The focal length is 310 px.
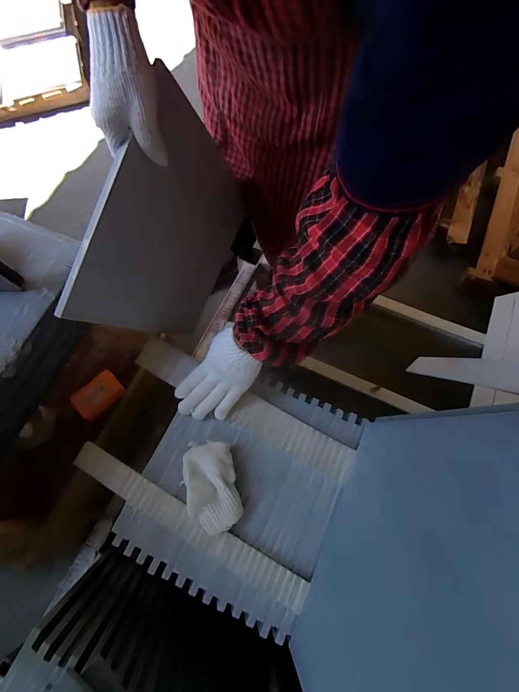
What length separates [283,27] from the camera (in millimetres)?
207

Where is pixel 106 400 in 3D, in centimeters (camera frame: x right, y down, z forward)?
(-32.4, 11.5, 66.3)

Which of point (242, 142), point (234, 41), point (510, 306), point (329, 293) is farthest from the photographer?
point (510, 306)

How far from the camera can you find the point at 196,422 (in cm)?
50.4

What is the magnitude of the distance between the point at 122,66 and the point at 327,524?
1.935 feet

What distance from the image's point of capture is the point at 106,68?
300 millimetres

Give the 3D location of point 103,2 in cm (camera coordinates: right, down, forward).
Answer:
(-13.8, -30.4, 27.8)

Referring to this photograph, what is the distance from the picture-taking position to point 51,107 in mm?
1373

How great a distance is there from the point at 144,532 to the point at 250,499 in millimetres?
160

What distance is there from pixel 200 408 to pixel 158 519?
6.50 inches

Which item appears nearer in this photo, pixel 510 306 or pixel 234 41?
pixel 234 41

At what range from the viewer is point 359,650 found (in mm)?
380

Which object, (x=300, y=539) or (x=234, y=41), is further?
(x=300, y=539)

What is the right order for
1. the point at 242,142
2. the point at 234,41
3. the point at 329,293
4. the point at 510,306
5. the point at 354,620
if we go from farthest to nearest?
the point at 510,306, the point at 242,142, the point at 354,620, the point at 234,41, the point at 329,293

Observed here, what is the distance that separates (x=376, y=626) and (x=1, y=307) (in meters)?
0.623

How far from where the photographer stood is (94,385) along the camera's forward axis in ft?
2.131

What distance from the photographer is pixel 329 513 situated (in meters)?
0.452

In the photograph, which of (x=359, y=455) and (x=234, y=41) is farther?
(x=359, y=455)

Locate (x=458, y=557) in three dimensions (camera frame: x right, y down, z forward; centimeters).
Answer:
(15.4, 16.3, 24.2)

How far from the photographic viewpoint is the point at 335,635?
39.7 centimetres

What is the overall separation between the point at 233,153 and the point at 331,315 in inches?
16.38

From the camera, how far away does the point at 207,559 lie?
17.24 inches

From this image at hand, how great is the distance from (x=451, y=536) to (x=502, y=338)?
2.458ft
